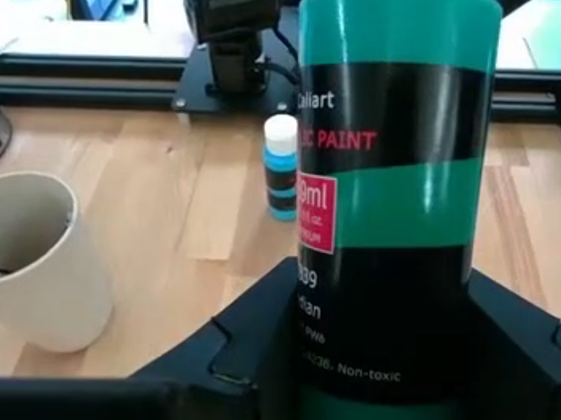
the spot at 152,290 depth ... 17 inches
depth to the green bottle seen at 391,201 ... 3 inches
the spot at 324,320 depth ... 3 inches
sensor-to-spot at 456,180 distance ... 3 inches
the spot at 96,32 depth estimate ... 26 inches
